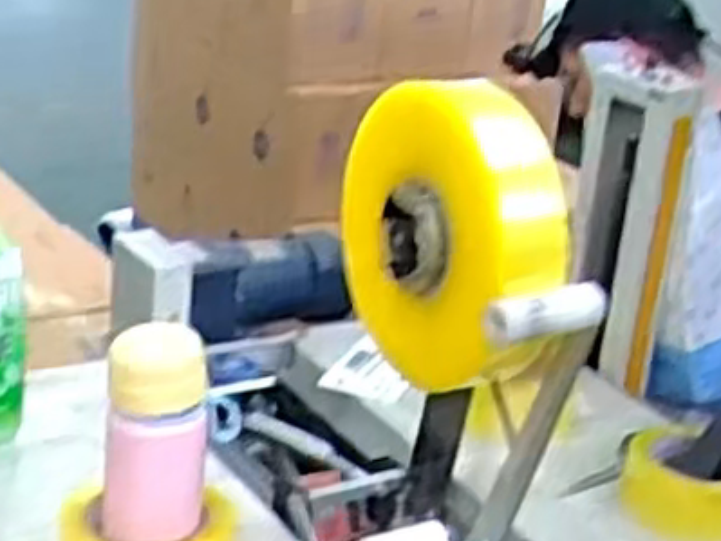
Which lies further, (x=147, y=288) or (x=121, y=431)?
(x=147, y=288)

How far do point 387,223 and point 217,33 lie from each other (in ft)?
6.89

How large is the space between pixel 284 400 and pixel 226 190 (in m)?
1.77

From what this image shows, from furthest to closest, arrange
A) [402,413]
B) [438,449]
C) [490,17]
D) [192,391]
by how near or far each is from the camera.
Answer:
[490,17] → [402,413] → [438,449] → [192,391]

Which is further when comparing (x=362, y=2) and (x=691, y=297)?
(x=362, y=2)

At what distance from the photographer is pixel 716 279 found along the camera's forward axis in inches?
45.45

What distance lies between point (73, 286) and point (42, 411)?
2.094ft

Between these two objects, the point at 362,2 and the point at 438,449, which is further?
the point at 362,2

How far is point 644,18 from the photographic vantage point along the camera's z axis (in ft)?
4.98

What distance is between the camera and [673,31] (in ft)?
4.90

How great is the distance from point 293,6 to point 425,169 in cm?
186.4

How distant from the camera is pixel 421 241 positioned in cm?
80.1

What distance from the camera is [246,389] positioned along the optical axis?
115.2 cm

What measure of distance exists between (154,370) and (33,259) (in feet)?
3.16

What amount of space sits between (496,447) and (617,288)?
330mm

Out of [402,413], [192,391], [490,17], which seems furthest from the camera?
[490,17]

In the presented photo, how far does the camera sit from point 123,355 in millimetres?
783

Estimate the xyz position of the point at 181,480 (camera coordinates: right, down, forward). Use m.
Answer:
(-0.114, 0.134, 0.810)

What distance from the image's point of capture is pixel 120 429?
0.80m

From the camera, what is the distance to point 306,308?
1.26 meters

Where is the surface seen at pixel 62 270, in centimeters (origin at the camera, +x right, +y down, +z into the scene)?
(-39.4, 0.0, 168.3)

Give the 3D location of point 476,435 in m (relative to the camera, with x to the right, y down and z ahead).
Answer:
(0.085, 0.121, 0.913)

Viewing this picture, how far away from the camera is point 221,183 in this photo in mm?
2921
